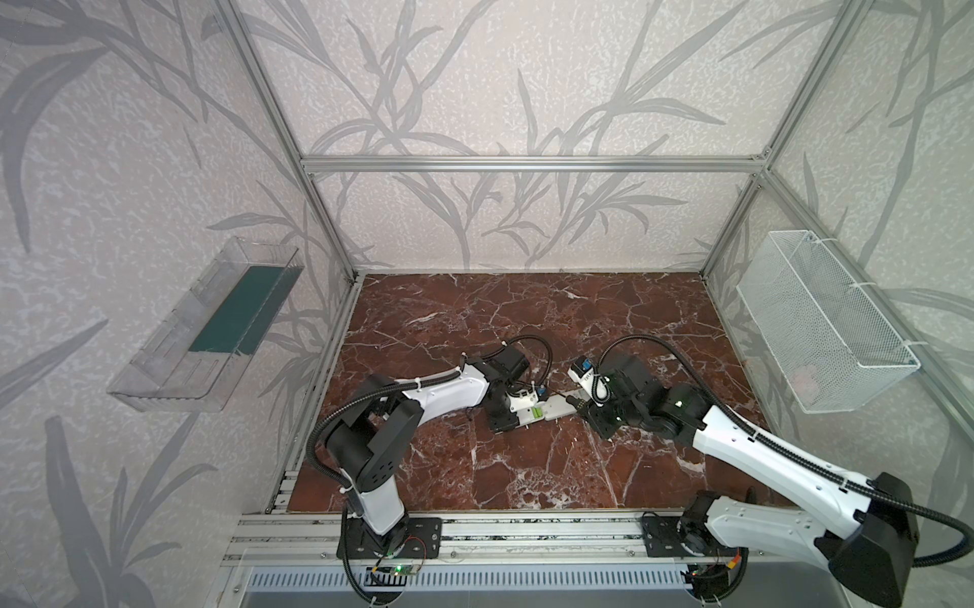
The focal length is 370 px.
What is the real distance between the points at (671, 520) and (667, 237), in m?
0.807
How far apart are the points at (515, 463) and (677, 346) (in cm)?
56.9
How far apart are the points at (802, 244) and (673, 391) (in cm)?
55.5
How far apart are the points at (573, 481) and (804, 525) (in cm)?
42.9
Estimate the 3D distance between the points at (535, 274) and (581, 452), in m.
0.593
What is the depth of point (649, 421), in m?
0.560
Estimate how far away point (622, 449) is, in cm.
88.1
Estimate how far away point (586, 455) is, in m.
0.870
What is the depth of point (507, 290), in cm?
120.5
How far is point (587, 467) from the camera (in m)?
0.851
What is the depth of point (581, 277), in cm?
124.1
